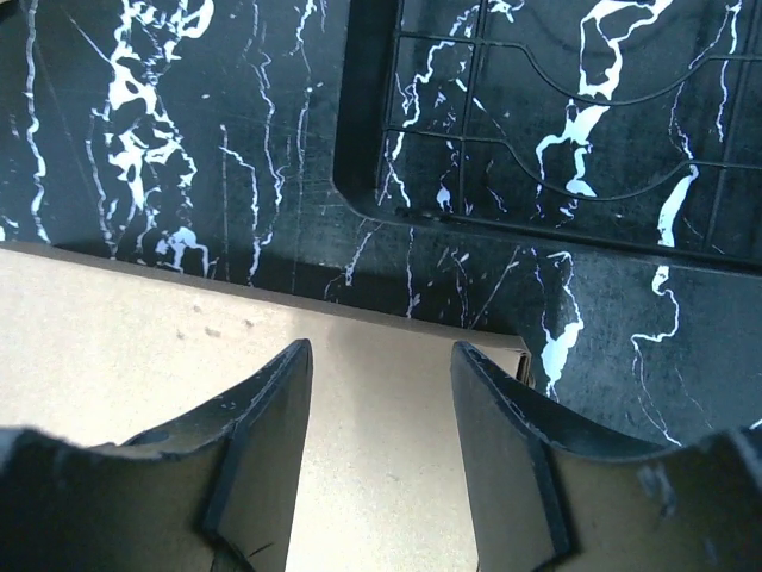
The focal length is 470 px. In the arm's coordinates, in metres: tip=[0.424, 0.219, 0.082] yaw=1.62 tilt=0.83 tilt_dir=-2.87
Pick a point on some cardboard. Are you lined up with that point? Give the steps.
Cardboard: at (114, 346)
Spot straight below the gripper: (404, 333)
Error right in the picture ≈ -0.136 m
Error up in the picture ≈ -0.010 m
Picture right, in the arm's axes = (cos(yaw), sin(yaw)) = (cos(1.62), sin(1.62)) = (-0.049, 0.999)
Picture up, in the arm's axes = (-sin(yaw), cos(yaw)) = (-0.999, -0.049)
Move = error right · picture right + error up · picture up = -0.136 · (-0.049, 0.999) + (-0.010) · (-0.999, -0.049) = (0.017, -0.135) m
Target = tip + move = (0.424, 0.219) + (0.017, -0.135) = (0.441, 0.084) m
Distance to move = √(0.017² + (-0.135)²) = 0.136 m
Lined up (within 0.02 m)? 0.136 ≥ 0.02, so no
